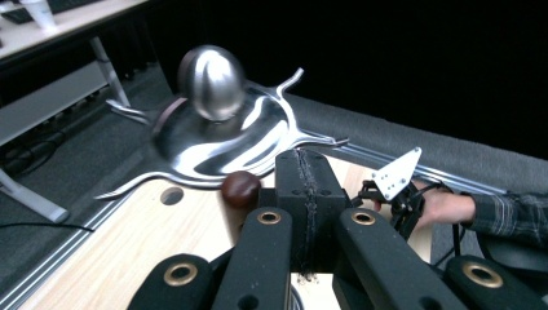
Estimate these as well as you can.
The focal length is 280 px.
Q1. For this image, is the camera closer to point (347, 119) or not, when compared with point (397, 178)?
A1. no

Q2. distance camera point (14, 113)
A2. 138 centimetres

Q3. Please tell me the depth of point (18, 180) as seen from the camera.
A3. 153 centimetres

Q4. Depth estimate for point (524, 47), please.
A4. 107 centimetres

